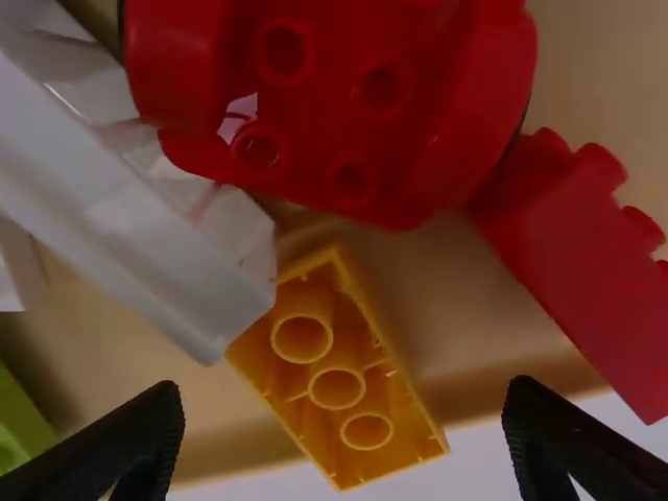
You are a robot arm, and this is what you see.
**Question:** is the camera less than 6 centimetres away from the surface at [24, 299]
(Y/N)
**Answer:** N

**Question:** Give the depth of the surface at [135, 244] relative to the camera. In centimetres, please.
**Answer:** 5.5 centimetres

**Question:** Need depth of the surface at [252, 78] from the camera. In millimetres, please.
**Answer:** 63 millimetres

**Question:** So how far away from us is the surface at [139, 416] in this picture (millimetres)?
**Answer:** 75 millimetres

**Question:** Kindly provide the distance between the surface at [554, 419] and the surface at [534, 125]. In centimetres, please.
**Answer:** 6.1 centimetres

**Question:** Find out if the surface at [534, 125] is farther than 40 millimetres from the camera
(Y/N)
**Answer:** Y

